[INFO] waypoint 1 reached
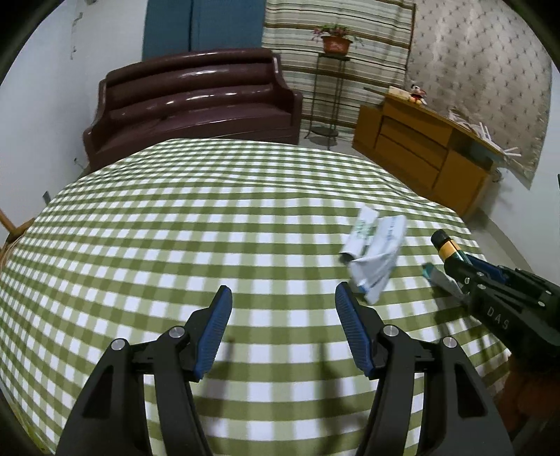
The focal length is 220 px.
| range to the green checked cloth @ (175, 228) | 22.0 cm |
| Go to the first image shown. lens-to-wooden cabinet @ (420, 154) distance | 132.3 cm |
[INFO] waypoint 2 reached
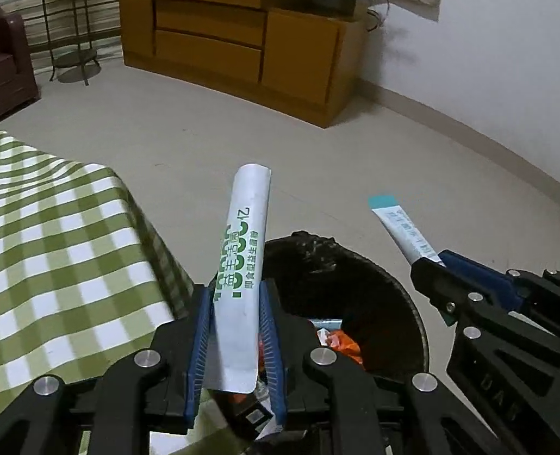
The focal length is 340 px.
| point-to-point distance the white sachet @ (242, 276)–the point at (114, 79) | 196.3 cm |
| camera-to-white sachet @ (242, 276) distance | 12.6 cm |
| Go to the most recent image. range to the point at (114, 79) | 162.1 cm |
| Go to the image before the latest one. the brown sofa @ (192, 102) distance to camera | 155.5 cm |
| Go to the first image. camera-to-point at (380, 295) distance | 17.5 cm |
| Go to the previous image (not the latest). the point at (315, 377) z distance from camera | 12.5 cm |
